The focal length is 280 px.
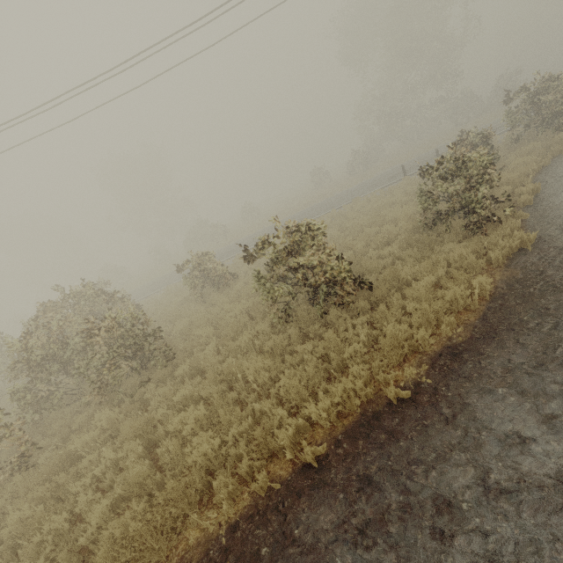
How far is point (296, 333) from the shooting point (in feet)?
24.2

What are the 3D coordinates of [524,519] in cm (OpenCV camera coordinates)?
(250, 245, 290)

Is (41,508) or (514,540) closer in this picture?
(514,540)

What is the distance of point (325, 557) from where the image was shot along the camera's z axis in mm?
3291

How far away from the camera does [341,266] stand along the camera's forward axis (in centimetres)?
670

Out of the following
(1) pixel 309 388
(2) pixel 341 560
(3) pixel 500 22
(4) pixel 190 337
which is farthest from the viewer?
(3) pixel 500 22

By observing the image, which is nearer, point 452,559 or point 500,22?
point 452,559

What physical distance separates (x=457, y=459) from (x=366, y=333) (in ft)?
9.39

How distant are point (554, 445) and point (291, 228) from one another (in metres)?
5.55

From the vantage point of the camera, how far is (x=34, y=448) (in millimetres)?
7250

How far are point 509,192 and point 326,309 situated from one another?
766 cm

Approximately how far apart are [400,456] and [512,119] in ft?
58.3

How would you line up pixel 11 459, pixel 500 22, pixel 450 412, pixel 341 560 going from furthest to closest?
1. pixel 500 22
2. pixel 11 459
3. pixel 450 412
4. pixel 341 560

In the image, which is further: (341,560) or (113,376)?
(113,376)

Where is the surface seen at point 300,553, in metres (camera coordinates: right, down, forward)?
(0.23, 3.31, 3.42)

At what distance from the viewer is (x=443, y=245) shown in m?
8.05

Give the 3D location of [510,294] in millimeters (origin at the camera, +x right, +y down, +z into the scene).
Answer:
(4687, 261, 5758)
